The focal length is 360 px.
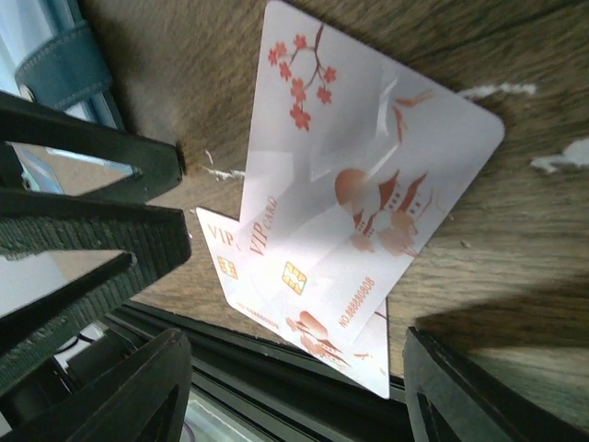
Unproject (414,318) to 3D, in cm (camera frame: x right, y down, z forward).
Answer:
(3.2, 2.5, 9.4)

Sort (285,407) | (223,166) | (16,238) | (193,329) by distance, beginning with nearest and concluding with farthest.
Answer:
(16,238)
(223,166)
(285,407)
(193,329)

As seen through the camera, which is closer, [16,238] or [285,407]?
[16,238]

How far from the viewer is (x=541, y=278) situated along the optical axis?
0.066 metres

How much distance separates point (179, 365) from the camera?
0.093m

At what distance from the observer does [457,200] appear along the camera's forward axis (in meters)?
0.070

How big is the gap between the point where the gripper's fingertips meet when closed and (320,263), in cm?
2.6

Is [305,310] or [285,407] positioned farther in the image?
[285,407]

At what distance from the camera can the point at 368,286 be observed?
9.9cm

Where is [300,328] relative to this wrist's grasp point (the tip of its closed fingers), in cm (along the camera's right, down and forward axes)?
(0.1, 0.7, 4.2)

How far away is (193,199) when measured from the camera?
0.475ft

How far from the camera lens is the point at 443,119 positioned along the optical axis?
63 millimetres

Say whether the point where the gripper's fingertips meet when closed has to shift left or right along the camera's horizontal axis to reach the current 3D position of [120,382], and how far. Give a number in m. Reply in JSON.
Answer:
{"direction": "left", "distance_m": 0.033}

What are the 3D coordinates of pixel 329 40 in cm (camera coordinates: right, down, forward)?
(0.7, -3.6, 7.1)

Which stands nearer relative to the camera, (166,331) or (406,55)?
(406,55)

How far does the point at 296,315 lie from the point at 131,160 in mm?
82

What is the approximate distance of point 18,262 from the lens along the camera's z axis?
0.650m

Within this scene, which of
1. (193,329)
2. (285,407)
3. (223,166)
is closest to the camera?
(223,166)

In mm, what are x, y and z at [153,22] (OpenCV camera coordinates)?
(-42, -59, 106)

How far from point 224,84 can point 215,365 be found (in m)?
0.198

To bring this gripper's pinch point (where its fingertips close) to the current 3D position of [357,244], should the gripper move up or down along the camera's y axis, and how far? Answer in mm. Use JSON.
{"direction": "up", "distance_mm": 28}

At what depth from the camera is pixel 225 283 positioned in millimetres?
164

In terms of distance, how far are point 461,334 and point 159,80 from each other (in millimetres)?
118

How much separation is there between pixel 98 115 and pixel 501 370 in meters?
0.165

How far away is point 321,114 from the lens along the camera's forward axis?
81mm

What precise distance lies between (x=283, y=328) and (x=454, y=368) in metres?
0.085
